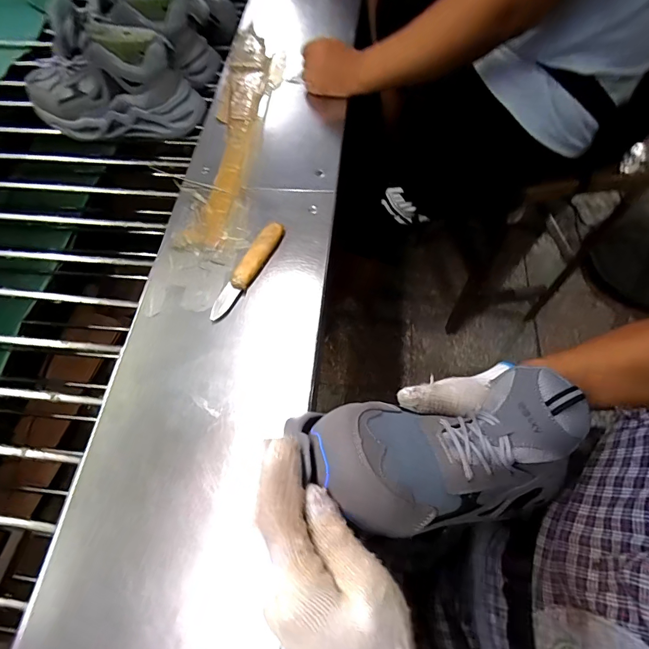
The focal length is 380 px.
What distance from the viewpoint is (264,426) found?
0.411 meters

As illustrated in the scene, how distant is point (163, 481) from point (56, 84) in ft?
2.221

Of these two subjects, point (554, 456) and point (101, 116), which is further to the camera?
point (101, 116)

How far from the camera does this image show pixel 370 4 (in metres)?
0.848

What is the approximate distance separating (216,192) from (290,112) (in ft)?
0.677

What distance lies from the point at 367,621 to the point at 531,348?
1.164 metres

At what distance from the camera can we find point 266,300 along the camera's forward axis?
0.489m

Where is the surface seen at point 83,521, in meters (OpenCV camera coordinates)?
(-0.239, 0.195, 0.369)

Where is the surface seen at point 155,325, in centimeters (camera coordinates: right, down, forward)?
(-21.0, 0.2, 47.4)

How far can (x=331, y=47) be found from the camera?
63.0 centimetres

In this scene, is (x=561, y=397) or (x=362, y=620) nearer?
(x=362, y=620)

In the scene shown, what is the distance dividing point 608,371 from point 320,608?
0.358m

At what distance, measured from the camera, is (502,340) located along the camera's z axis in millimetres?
1197

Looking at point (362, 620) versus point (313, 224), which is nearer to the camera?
point (362, 620)

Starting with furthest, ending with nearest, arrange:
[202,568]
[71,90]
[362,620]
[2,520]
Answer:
[71,90] → [2,520] → [202,568] → [362,620]

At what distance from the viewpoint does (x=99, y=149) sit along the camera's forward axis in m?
0.700

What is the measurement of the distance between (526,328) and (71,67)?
4.091 ft

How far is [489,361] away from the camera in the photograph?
1.193m

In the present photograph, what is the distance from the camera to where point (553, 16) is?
488mm

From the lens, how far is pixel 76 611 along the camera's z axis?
13.21 inches

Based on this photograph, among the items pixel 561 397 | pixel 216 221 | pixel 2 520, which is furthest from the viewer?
pixel 216 221

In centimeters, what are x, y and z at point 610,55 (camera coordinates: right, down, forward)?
(39.4, -36.9, 54.1)

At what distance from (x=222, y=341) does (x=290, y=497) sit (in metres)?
0.276
